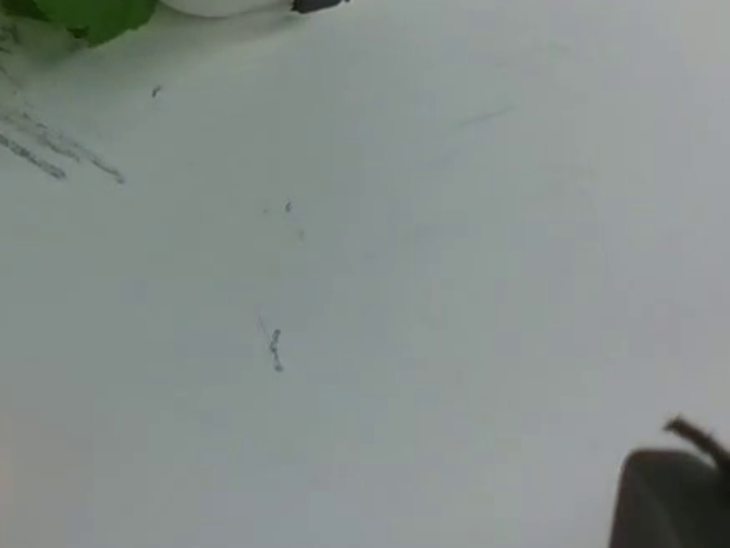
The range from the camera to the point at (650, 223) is 568 mm.
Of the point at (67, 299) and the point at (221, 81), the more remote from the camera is the point at (221, 81).
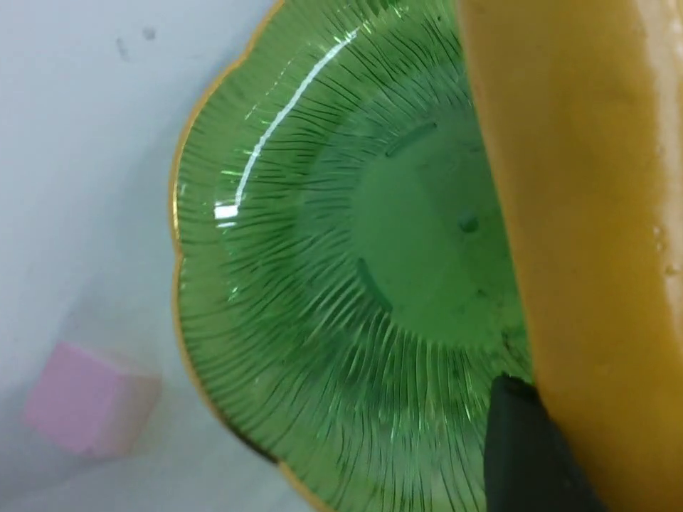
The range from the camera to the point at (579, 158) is 84 mm.
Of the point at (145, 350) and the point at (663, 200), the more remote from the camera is the point at (145, 350).
